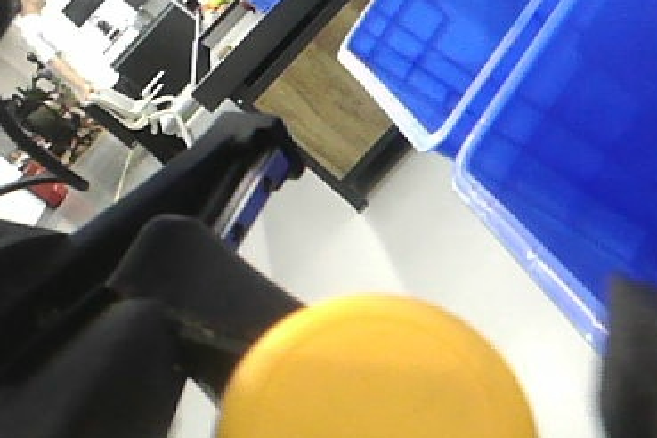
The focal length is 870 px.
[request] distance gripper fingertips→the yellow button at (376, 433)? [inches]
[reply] About 0.6 in.
